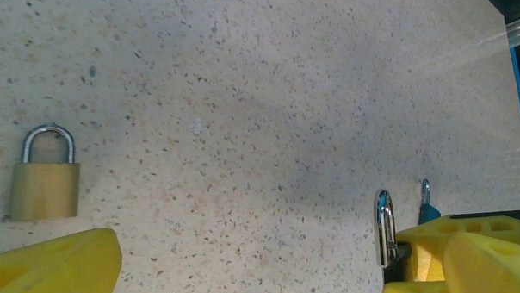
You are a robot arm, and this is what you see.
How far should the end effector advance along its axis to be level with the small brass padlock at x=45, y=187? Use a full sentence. To be level with the small brass padlock at x=45, y=187, the gripper must still advance 4.5cm.
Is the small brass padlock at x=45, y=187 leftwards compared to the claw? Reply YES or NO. YES
